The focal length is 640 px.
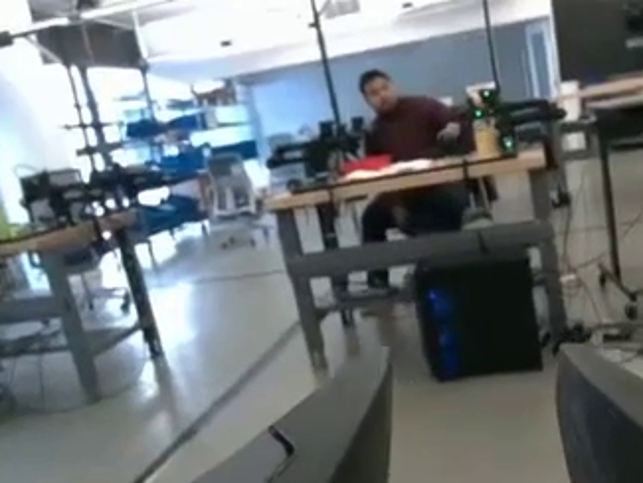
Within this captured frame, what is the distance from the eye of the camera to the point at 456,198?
3.176 meters

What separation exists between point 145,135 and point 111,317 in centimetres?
228.9

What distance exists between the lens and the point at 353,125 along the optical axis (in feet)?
11.522

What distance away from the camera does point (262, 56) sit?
221.11 inches

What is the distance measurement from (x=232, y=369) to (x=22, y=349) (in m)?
1.055

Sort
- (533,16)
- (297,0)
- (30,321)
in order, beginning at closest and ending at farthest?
(30,321) → (533,16) → (297,0)

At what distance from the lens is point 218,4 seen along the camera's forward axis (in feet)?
18.365

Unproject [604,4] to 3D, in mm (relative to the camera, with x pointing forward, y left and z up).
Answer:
(2590, -1181, 994)

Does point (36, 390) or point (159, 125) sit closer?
point (36, 390)

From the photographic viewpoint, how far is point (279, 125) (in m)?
5.784

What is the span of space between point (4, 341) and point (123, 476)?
1400 mm

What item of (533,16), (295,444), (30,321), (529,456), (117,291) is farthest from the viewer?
(533,16)

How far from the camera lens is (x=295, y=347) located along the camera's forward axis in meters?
3.337

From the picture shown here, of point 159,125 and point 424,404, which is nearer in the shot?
point 424,404

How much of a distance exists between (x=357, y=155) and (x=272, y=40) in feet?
8.502

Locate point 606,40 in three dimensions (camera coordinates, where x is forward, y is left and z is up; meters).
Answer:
(2.596, -1.194, 0.848)

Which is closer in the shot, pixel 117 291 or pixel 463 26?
pixel 117 291

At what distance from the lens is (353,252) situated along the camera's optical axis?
275.7 cm

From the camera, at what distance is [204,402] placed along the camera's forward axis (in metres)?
2.928

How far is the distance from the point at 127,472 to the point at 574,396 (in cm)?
260.7

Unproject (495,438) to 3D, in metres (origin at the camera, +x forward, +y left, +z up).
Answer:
(2.027, -0.569, -0.644)

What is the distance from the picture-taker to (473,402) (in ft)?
7.577

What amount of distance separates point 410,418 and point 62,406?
180.9cm
